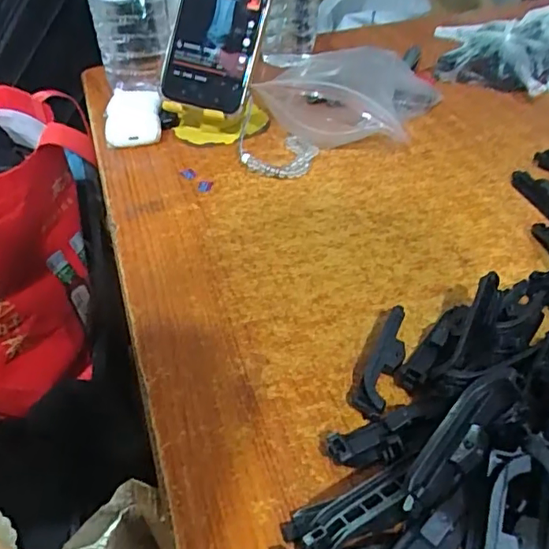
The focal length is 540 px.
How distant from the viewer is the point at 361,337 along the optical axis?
0.32 meters

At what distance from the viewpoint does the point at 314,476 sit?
258mm

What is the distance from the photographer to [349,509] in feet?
0.73

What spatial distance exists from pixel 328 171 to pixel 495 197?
0.14 m

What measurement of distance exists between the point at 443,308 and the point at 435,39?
0.51m

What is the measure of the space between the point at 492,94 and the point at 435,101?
7.6cm

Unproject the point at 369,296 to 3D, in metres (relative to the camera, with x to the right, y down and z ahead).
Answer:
(0.061, 0.014, 0.348)

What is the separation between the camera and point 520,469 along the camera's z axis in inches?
8.22

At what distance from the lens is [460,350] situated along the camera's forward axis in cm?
28.7

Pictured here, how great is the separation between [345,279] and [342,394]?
92mm

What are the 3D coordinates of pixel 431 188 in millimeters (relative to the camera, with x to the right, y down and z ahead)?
(128, -70, 441)

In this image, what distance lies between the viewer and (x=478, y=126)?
0.52 m

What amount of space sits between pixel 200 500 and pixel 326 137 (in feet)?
1.05

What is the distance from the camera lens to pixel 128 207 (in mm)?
420

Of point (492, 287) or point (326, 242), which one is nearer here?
point (492, 287)

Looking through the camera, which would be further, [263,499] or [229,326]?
[229,326]

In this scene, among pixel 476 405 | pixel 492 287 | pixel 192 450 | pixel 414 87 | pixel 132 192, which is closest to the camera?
pixel 476 405

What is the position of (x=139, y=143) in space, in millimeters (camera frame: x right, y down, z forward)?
(-123, -118, 491)

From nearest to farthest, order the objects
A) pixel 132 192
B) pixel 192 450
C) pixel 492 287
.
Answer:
1. pixel 192 450
2. pixel 492 287
3. pixel 132 192

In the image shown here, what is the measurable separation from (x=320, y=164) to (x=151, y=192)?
14.7cm

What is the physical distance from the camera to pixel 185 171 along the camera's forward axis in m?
0.46

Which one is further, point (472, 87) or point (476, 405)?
point (472, 87)

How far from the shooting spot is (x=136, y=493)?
1.024 ft
